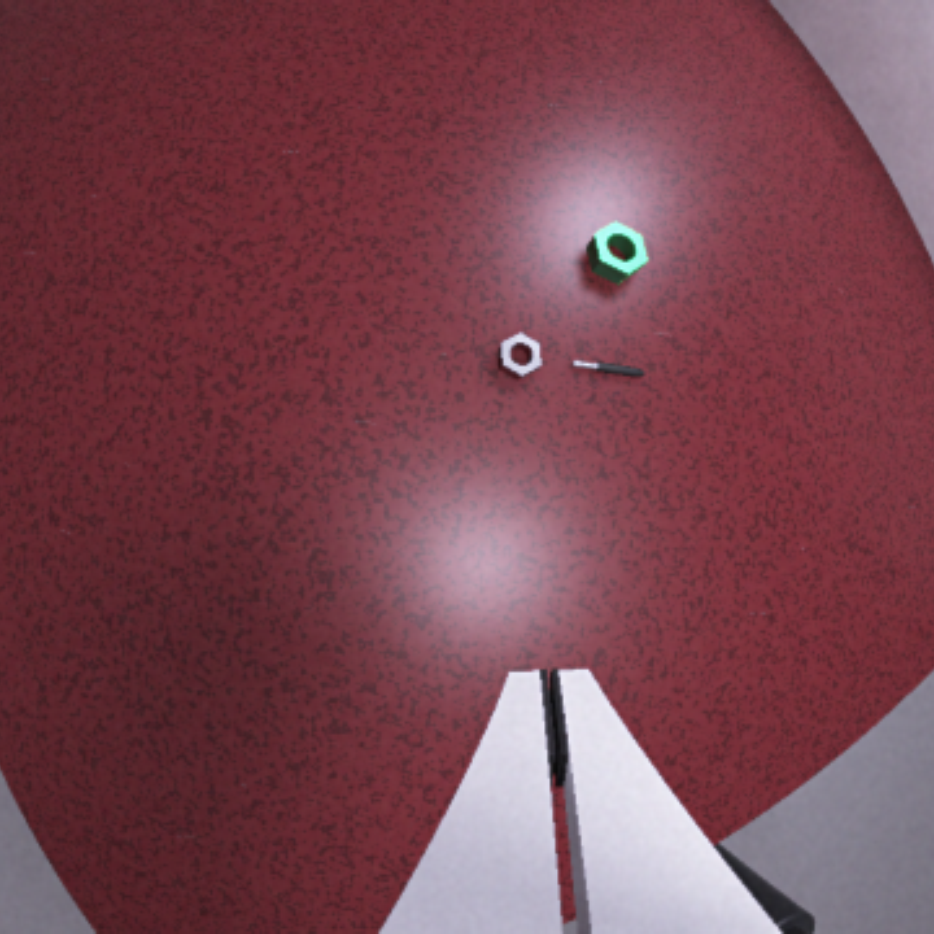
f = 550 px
Between the nut at pixel [618, 242] and the plug, my fingertips are closest to the plug.
Pointing the fingers straight at pixel [304, 914] calls for a shift of 151mm left and 332mm down.
Relative to the gripper's fingertips, pixel [156, 860] is positioned 258mm left, 288mm down and 54mm forward.
To bring the tool in line with pixel [271, 434], nudge it left.
The Euclidean distance from the gripper fingertips to the nut at pixel [520, 346] is 289mm.
Counting only the direction the gripper points, pixel [304, 914] is ahead of the jaw tips by 53mm.
